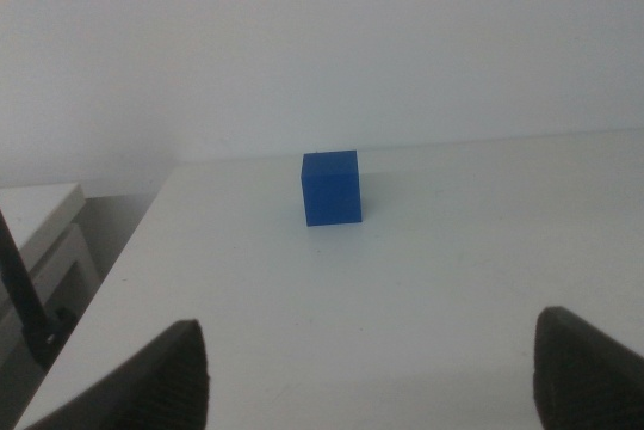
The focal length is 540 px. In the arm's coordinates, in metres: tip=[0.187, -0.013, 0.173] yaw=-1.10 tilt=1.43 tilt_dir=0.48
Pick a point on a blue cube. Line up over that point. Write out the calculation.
Blue cube: at (332, 189)
Going straight down, the gripper lands: below the image
Error right in the image ~ -0.032 m
Error up in the image ~ 0.335 m
Image right, in the arm's axes = (cos(yaw), sin(yaw)) = (cos(-1.10), sin(-1.10)) = (0.454, -0.891)
Image up, in the arm's axes = (-sin(yaw), cos(yaw)) = (0.891, 0.454)
Move = error right * image right + error up * image up = -0.032 * (0.454, -0.891) + 0.335 * (0.891, 0.454) = (0.284, 0.181) m
Goal = tip + move = (0.187, -0.013) + (0.284, 0.181) = (0.471, 0.168) m
Length of the move = sqrt(0.284**2 + 0.181**2) = 0.337 m
Lined up before moving (within 0.02 m)? 0.337 >= 0.02, so no
